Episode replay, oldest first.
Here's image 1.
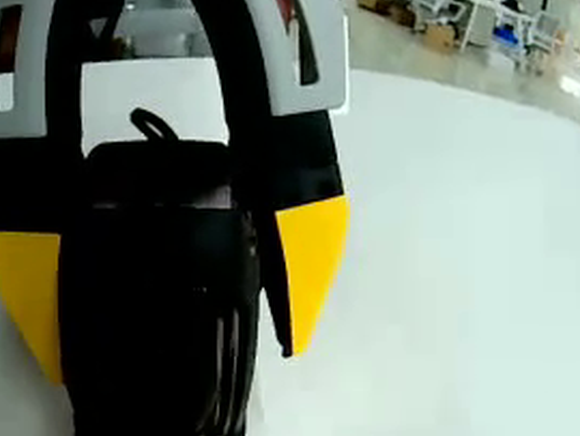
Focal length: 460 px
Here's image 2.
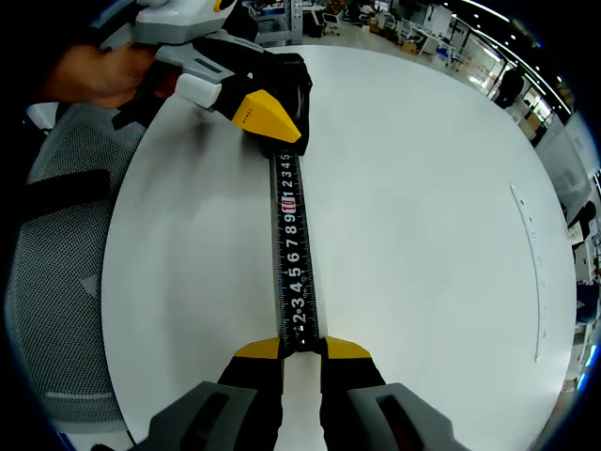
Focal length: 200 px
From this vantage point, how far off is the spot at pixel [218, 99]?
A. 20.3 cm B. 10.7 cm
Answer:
B
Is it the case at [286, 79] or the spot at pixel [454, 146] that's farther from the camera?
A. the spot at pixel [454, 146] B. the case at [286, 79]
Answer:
A
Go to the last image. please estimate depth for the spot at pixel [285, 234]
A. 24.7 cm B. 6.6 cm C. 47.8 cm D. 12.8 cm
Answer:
D
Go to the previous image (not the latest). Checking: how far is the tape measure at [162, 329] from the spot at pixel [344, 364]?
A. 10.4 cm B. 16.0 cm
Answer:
A
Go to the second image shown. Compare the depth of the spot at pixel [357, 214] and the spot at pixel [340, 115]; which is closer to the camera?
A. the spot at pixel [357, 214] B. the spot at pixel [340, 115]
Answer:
A
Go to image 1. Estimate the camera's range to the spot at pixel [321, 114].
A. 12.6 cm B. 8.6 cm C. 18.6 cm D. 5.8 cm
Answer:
A
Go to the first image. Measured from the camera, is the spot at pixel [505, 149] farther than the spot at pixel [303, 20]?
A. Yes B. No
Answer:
A
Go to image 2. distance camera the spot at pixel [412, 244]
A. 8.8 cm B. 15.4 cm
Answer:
B
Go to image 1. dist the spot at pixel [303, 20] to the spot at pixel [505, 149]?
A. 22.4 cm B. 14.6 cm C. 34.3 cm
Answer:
C
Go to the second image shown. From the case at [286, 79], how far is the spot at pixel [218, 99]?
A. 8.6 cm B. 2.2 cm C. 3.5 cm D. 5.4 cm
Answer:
D
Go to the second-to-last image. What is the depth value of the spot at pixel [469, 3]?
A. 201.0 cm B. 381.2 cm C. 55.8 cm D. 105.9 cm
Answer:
B
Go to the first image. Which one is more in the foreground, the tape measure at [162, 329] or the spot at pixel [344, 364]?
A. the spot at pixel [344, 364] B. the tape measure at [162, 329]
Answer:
B
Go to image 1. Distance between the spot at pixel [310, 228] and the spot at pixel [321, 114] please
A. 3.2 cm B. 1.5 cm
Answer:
A
